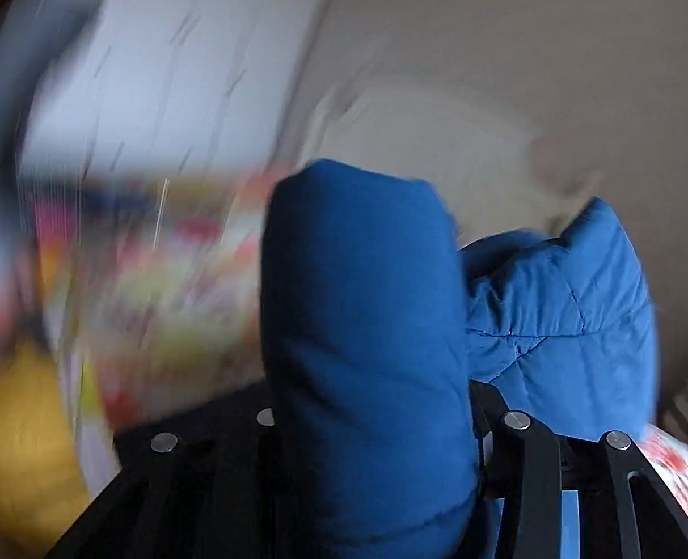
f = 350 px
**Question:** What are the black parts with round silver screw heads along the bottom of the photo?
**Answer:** They are the fingers of the gripper.

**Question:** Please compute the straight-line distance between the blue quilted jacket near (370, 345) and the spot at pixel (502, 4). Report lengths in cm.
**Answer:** 174.4 cm

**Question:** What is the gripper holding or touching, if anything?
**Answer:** Blue padded fabric

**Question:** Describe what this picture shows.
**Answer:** A close-up view of puffy blue fabric among the black fingers of a gripper, with a blurred, colourful indoor background.

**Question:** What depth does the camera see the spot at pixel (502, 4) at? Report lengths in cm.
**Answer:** 107.8 cm

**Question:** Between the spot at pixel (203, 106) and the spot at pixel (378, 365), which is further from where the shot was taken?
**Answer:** the spot at pixel (203, 106)

